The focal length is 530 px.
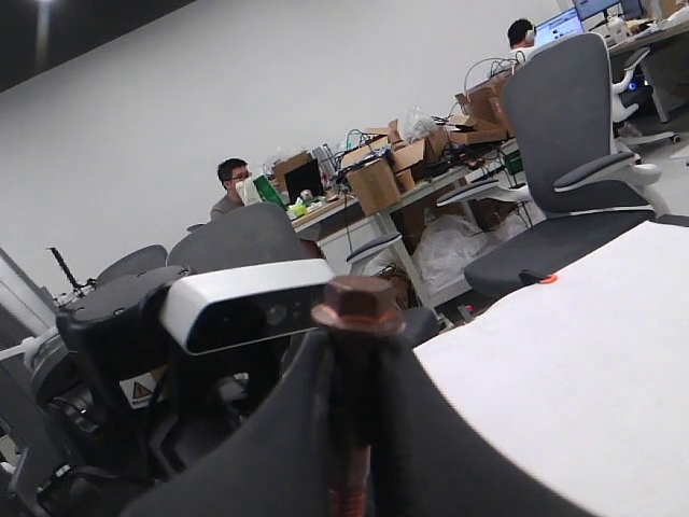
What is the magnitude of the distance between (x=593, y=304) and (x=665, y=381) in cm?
17.3

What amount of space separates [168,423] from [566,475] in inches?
12.34

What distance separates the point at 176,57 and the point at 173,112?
0.360m

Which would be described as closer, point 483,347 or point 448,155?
point 483,347

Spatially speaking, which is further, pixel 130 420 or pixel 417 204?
pixel 417 204

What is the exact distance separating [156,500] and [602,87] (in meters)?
1.687

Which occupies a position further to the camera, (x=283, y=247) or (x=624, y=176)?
(x=283, y=247)

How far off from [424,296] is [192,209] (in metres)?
1.889

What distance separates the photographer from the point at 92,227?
3627mm

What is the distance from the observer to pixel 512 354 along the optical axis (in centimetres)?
58.5

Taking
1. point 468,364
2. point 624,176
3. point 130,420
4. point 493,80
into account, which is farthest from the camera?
point 493,80

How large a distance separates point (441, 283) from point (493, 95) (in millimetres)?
915

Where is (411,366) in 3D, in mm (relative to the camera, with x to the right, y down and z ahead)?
(11, 25, 100)

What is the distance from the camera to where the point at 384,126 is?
367.3 centimetres

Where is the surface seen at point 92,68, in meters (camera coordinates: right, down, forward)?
(-1.720, -1.109, 3.519)

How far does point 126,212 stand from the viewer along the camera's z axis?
3.637m

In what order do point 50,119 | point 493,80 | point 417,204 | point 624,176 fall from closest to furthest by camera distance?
point 624,176
point 493,80
point 417,204
point 50,119

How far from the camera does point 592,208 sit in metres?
1.710

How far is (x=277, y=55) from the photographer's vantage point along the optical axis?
11.769 ft

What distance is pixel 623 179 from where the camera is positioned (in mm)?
1422

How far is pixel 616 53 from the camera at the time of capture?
3333mm

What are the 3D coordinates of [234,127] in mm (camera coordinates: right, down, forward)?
(-808, -744, 3628)

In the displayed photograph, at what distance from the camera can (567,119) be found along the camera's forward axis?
1.634 meters
